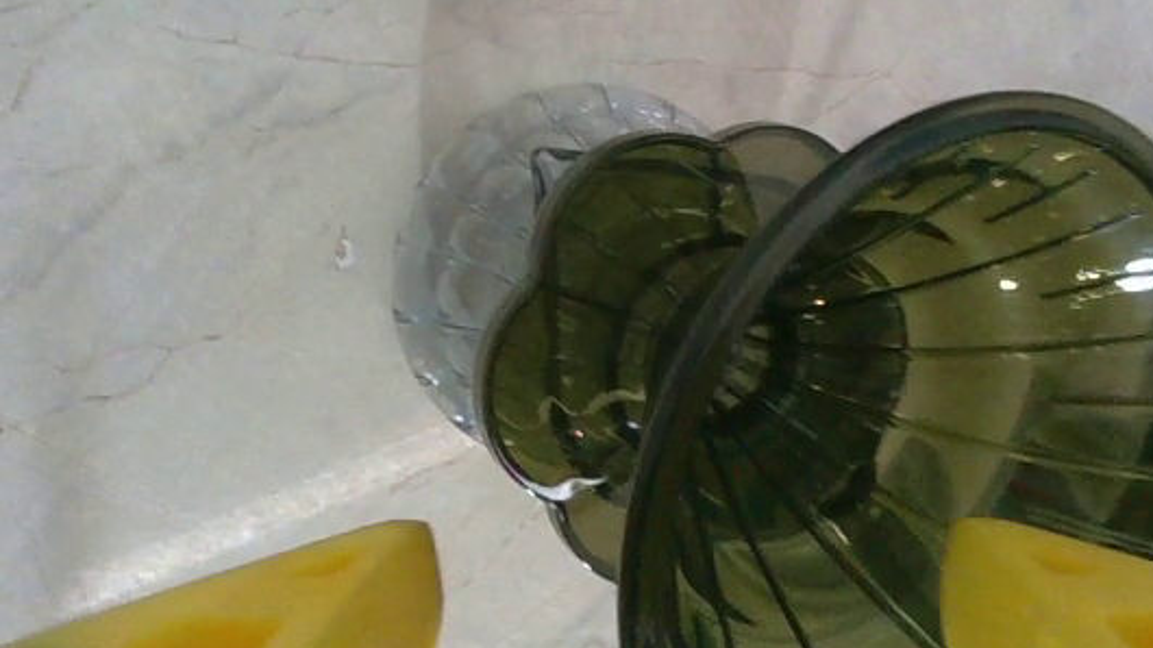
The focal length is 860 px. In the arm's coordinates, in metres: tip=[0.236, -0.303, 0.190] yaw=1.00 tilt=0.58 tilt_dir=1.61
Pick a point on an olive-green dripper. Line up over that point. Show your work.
Olive-green dripper: at (980, 349)
Where the gripper would land: (685, 560)
Error right in the picture ≈ 0.074 m
Error up in the picture ≈ 0.007 m
Picture right, in the arm's axes = (cos(yaw), sin(yaw)) = (cos(1.00), sin(1.00)) = (0.540, 0.841)
Picture up, in the arm's axes = (-sin(yaw), cos(yaw)) = (-0.841, 0.540)
Move = error right × picture right + error up × picture up = 0.074 × (0.540, 0.841) + 0.007 × (-0.841, 0.540) = (0.034, 0.066) m
Target = tip + move = (0.236, -0.303) + (0.034, 0.066) = (0.270, -0.237) m
Distance to move = √(0.034² + 0.066²) = 0.074 m
Lined up already (within 0.02 m)? 0.074 ≥ 0.02, so no
